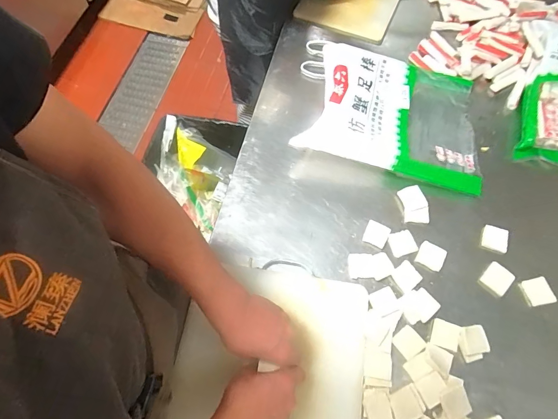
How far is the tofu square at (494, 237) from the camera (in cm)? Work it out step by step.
Endpoints: (481, 234), (508, 242)
Actual size: about 5.2 cm
Size in the image = sqrt((508 - 481)^2 + (242 - 234)^2) = 28 px
Focal length: about 360 px
Depth = focal length * actual size / size in the image = 360 * 5.2 / 28 = 66.9 cm
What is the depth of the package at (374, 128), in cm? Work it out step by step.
Endpoints: (290, 138), (481, 190)
Actual size: about 40.3 cm
Size in the image = sqrt((481 - 290)^2 + (190 - 138)^2) = 198 px
Depth = focal length * actual size / size in the image = 360 * 40.3 / 198 = 73.3 cm
